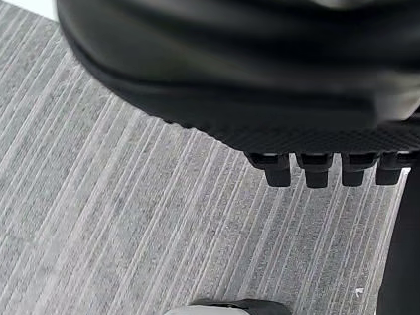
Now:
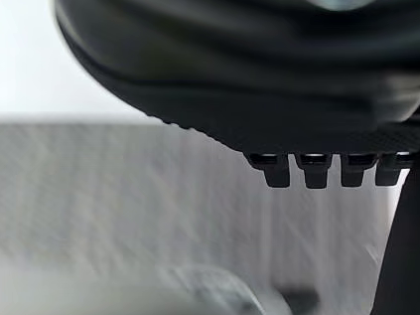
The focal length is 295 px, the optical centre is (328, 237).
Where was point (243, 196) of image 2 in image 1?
[262, 202]
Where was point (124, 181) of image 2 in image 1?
[154, 146]
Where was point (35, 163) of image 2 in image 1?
[74, 96]
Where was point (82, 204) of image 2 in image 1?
[105, 152]
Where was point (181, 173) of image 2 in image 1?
[211, 158]
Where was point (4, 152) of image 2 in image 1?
[48, 74]
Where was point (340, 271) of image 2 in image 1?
[326, 307]
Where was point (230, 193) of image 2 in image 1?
[251, 194]
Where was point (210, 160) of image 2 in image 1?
[244, 157]
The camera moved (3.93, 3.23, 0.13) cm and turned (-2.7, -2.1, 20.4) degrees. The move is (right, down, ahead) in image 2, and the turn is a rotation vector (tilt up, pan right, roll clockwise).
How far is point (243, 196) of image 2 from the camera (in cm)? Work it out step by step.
In image 1: (262, 202)
Lens distortion: small
Without the rotation = (262, 202) rotated by (2.7, 2.1, -20.4) degrees = (262, 212)
Parallax in x = 262 - 243 = 19 px
Pixels from centre = 262 - 328 = -66 px
Depth = (focal length * move right - pixels from centre * move ahead) / parallax = (295 * 3.93 - (-66) * 0.13) / 19 = (1159.35 - (-8.58)) / 19 = 1167.93 / 19 = 61.5 cm
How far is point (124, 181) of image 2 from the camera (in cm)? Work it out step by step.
In image 1: (154, 146)
Lens distortion: small
Without the rotation = (154, 146) rotated by (2.7, 2.1, -20.4) degrees = (144, 197)
Parallax in x = 144 - 124 = 20 px
Pixels from centre = 144 - 328 = -184 px
Depth = (focal length * move right - pixels from centre * move ahead) / parallax = (295 * 3.93 - (-184) * 0.13) / 20 = (1159.35 - (-23.92)) / 20 = 1183.27 / 20 = 59.2 cm
